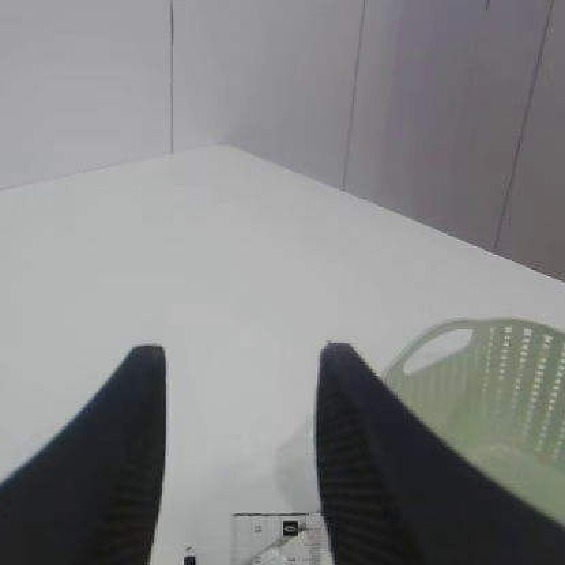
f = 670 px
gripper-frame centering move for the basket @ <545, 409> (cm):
right 20.2; down 20.3
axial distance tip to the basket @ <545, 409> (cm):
26.6
